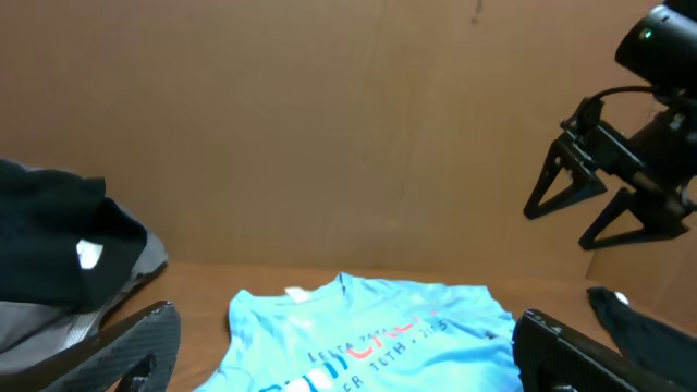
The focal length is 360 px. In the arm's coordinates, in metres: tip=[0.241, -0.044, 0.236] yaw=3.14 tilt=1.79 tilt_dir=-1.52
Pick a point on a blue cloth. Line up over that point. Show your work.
Blue cloth: pixel (381, 335)
Where the gripper would land: below the image
Gap right in the image ≈ 0.101 m
Gap up in the image ≈ 0.356 m
Image right, in the arm's axes = (cos(yaw), sin(yaw)) = (cos(3.14), sin(3.14)) = (-1.000, 0.002)
Image up, in the arm's axes = (-sin(yaw), cos(yaw)) = (-0.002, -1.000)
Move = gap right × image right + gap up × image up = 0.101 × (-1.000, 0.002) + 0.356 × (-0.002, -1.000) = (-0.102, -0.356) m
Goal = tip + move = (0.241, -0.044) + (-0.102, -0.356) = (0.139, -0.400) m
Length of the move = √((-0.102)² + (-0.356)²) = 0.370 m
Lined up before the move (within 0.02 m)? 0.370 ≥ 0.02, so no
